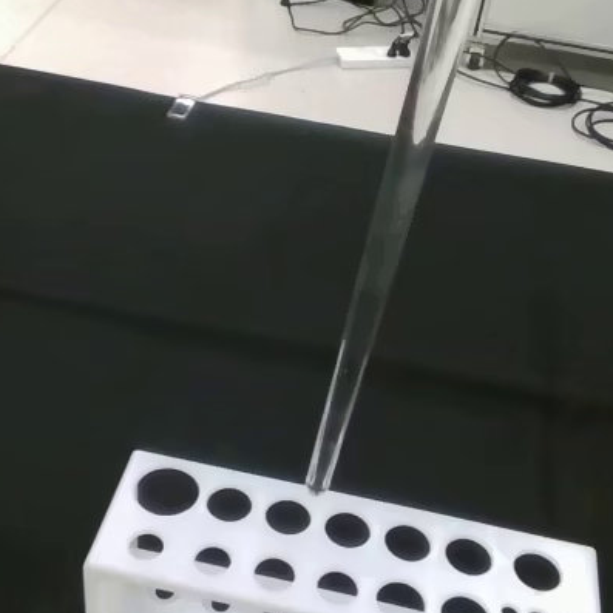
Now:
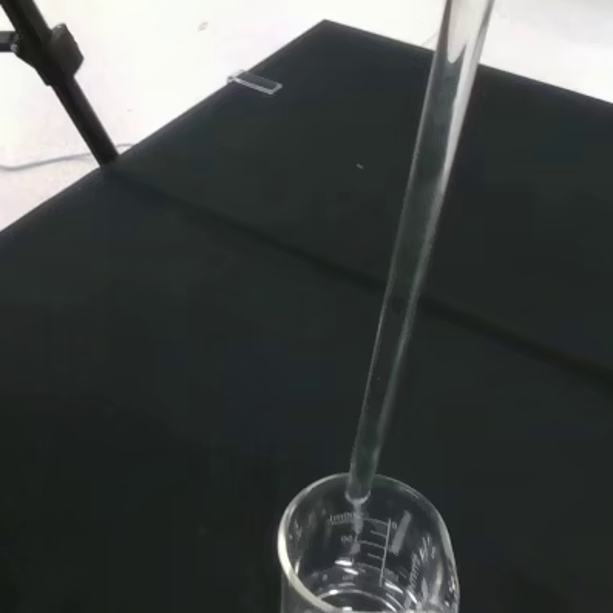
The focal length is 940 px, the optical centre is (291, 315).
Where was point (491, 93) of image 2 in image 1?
[24, 92]
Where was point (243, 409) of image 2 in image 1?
out of view
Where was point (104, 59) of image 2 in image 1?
out of view
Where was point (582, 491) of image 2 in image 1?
[122, 413]
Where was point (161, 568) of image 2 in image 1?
out of view
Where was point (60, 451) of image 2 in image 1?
out of view
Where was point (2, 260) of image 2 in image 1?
out of view
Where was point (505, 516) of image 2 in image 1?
[57, 449]
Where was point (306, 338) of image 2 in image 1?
out of view
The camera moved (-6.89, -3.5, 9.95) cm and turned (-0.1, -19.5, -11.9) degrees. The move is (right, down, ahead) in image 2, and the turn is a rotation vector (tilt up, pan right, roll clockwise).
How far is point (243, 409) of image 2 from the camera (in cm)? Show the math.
Same point in image 1: out of view, so can't triangulate
Estimated depth ≈ 54.5 cm
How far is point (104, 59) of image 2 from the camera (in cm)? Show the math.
Same point in image 1: out of view, so can't triangulate
Estimated depth ≈ 250.6 cm
